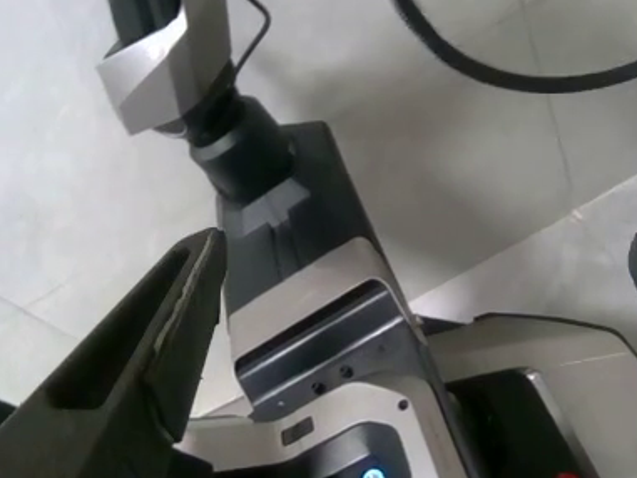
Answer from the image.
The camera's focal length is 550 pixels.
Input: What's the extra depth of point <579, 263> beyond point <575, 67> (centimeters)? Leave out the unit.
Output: 12.1
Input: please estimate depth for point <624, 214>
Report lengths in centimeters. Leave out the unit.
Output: 84.4
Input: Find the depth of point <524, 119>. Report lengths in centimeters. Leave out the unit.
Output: 77.1
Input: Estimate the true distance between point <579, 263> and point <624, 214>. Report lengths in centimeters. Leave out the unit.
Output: 11.0
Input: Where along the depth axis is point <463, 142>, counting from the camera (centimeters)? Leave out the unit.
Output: 79.3
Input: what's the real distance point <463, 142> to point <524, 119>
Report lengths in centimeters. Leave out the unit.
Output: 9.3
